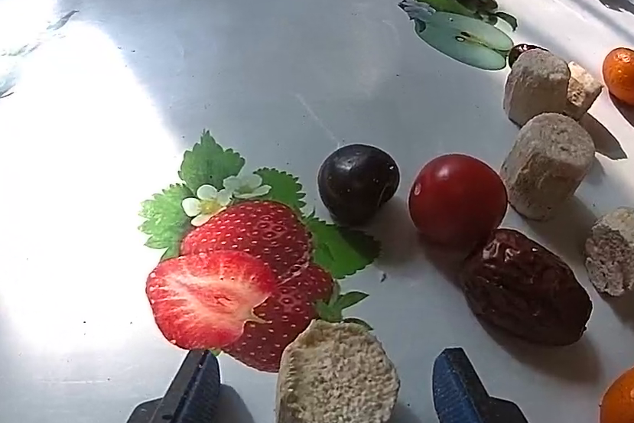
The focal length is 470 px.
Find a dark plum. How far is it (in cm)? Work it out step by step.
Position in the image: (358, 183)
Endpoints: (328, 212), (383, 150)
Size in pixels = sqrt((383 - 328)^2 + (212 - 150)^2) = 83 px
True size ≈ 2.7 cm
Depth = focal length * true size / size in pixels = 470 * 2.7 / 83 = 15.3 cm
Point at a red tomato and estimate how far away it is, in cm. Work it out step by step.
Position in the image: (457, 200)
Endpoints: (412, 184), (501, 221)
Size in pixels = sqrt((501 - 412)^2 + (221 - 184)^2) = 96 px
True size ≈ 3.1 cm
Depth = focal length * true size / size in pixels = 470 * 3.1 / 96 = 15.2 cm
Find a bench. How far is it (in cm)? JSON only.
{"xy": [177, 64], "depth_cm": 20.0}
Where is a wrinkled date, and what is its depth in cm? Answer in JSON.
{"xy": [526, 287], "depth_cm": 12.5}
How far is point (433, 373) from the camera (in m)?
0.130
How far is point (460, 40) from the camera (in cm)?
23.2
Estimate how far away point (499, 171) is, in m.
0.171
